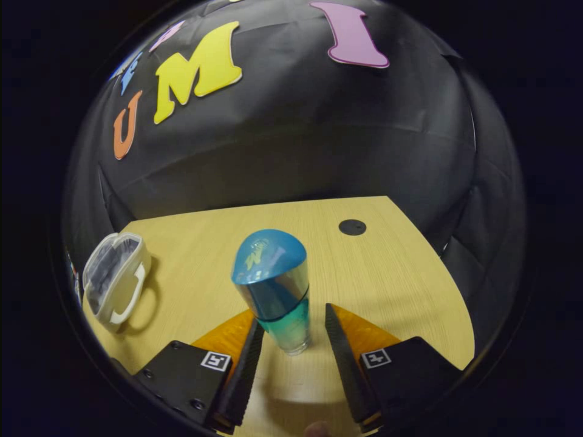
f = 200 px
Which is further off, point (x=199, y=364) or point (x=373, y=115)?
point (x=373, y=115)

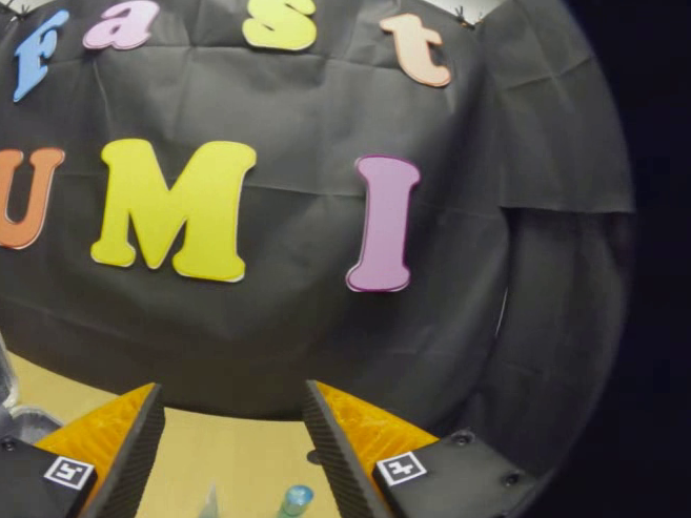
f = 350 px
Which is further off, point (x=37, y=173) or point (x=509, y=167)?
point (x=509, y=167)

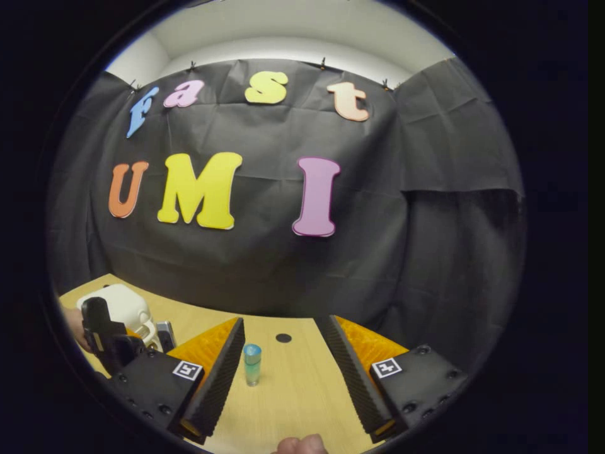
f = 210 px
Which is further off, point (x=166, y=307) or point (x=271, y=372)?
point (x=166, y=307)

